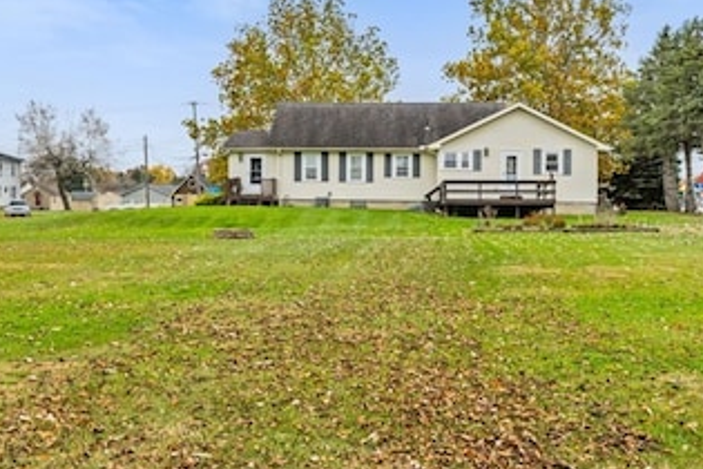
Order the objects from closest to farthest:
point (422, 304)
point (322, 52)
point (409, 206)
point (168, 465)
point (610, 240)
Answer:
point (168, 465)
point (422, 304)
point (610, 240)
point (409, 206)
point (322, 52)

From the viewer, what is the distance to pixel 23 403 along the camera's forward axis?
21.2 feet

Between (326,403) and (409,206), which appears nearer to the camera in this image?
(326,403)

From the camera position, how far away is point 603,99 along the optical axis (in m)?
42.1

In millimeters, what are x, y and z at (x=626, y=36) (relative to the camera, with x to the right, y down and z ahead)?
(16774, -12121, 42383)

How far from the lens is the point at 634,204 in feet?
170

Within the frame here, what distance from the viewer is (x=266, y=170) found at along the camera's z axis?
126 feet

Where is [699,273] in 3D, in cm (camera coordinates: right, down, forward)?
(653, 70, 1331)

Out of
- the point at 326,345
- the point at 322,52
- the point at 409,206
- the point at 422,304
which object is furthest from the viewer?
the point at 322,52

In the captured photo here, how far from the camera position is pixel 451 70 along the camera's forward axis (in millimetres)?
45604

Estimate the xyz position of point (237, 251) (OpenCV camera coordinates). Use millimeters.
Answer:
(-2967, 391, 18664)

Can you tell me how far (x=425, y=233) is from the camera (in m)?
24.6

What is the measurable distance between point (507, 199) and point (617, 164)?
51.4 ft

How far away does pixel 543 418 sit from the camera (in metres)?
6.10

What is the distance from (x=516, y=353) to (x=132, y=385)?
13.6ft

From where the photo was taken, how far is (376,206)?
3772 centimetres

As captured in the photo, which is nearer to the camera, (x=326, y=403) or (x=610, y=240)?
(x=326, y=403)

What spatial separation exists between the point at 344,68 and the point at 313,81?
278cm

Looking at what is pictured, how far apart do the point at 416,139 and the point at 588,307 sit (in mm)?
27966

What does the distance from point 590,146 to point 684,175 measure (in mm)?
23403

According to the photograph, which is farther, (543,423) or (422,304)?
(422,304)

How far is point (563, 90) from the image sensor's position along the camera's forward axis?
42.8 meters

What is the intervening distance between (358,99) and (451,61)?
27.3 ft
